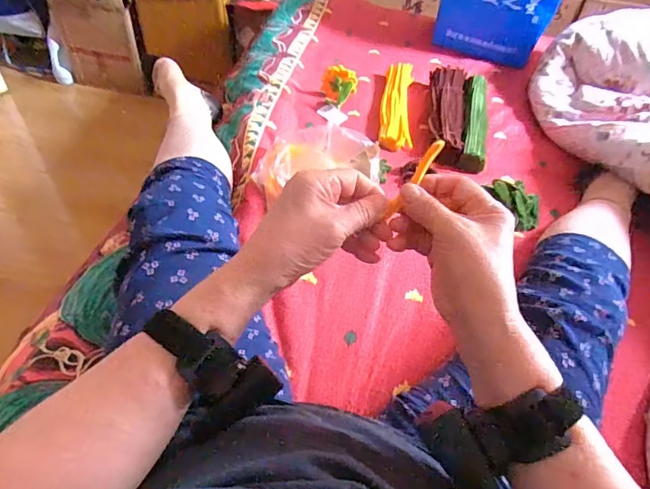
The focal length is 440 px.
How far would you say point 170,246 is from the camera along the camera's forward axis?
1.770 feet

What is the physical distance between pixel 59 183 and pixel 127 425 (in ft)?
7.52

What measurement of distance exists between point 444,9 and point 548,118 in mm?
383

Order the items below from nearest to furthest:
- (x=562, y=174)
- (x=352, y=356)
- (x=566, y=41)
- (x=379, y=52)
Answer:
1. (x=352, y=356)
2. (x=562, y=174)
3. (x=566, y=41)
4. (x=379, y=52)

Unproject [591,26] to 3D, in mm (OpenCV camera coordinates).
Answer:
(583, -476, 971)

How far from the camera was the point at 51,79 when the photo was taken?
6.115 ft

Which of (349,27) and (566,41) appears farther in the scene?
(349,27)

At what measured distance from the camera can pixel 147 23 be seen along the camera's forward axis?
63.29 inches

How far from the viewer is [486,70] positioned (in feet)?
3.66

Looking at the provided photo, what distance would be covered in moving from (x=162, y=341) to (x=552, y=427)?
24.9 cm

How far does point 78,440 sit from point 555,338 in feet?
1.53

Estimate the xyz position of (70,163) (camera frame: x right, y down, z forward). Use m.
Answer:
(-1.226, -0.391, 2.136)

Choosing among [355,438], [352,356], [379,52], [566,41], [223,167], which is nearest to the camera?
[355,438]

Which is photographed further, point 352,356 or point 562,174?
point 562,174

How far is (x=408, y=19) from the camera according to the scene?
1.23 metres

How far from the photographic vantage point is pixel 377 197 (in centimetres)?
34.7

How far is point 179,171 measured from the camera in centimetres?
65.0

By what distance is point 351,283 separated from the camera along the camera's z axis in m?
0.67

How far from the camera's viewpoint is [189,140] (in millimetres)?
753

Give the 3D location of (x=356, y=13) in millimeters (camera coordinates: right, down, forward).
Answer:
(85, -628, 1206)

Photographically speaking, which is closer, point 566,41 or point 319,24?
point 566,41

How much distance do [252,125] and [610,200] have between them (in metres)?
0.66

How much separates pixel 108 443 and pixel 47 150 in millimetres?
2254
